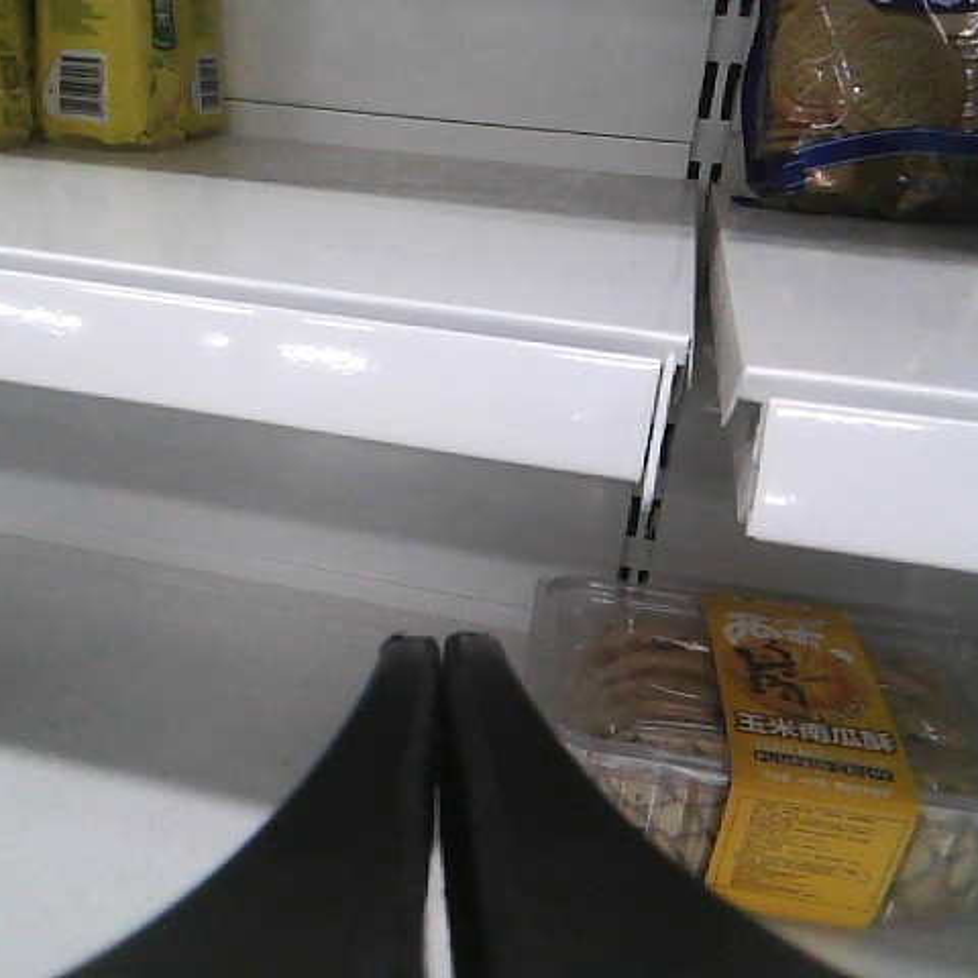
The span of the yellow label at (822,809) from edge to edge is 7.2 cm.
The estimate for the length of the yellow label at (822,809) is 15.2 cm.
